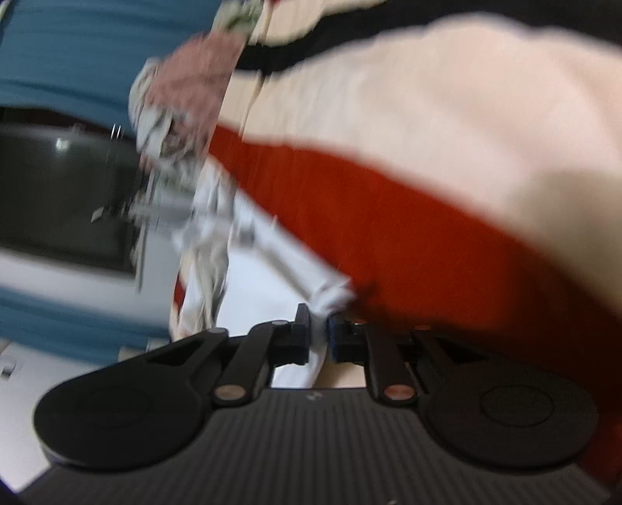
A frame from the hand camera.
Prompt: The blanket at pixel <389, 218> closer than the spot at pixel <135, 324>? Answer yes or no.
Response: Yes.

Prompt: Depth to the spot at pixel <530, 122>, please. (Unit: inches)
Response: About 3.7 in.

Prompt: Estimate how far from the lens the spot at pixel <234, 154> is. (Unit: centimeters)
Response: About 48.3 cm.

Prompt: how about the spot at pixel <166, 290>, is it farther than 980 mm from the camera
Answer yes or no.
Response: Yes.

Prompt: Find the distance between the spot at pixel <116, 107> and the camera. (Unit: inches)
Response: About 48.7 in.

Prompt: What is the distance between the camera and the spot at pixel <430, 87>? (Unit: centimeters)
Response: About 14.5 cm.

